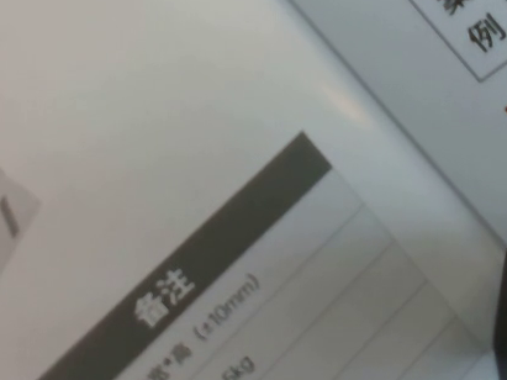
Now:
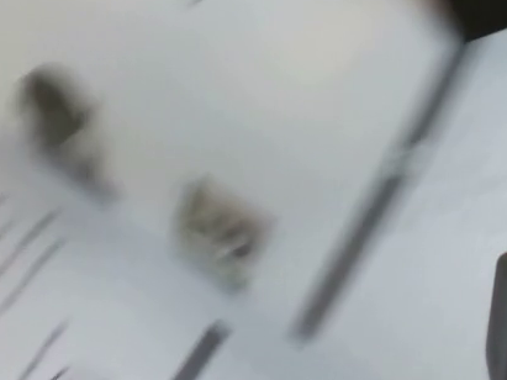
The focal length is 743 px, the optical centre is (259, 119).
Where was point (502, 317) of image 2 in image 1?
on the gripper
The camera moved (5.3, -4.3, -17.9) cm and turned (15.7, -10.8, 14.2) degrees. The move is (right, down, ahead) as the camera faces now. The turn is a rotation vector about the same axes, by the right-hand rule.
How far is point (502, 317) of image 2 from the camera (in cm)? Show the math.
Same point in image 1: it moves with the camera, so can't triangulate
Estimated depth ~ 11.1 cm
